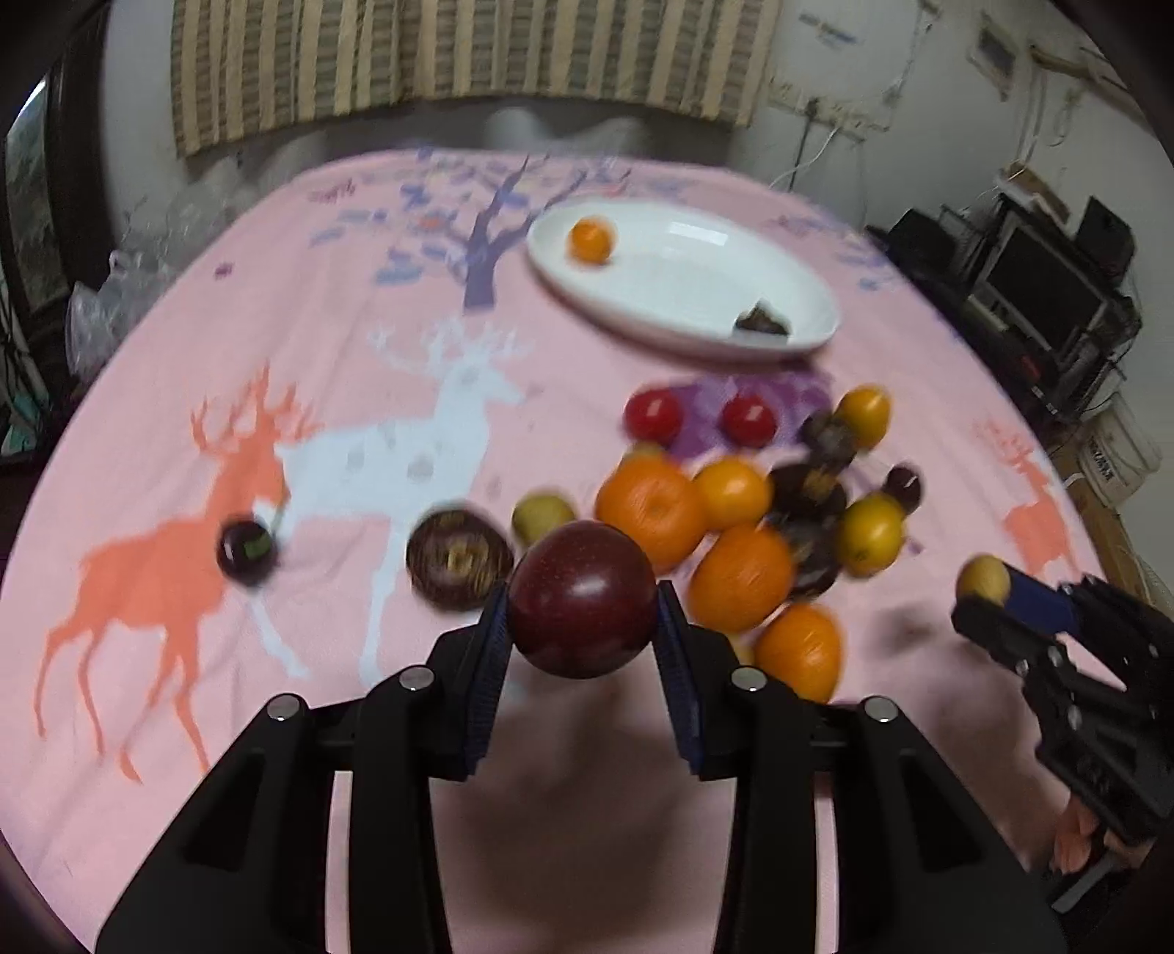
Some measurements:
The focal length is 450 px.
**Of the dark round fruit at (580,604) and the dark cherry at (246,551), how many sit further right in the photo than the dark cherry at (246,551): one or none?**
one

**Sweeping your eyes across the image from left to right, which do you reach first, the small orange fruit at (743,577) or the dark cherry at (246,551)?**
the dark cherry

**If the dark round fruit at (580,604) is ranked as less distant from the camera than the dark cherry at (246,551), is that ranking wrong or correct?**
correct

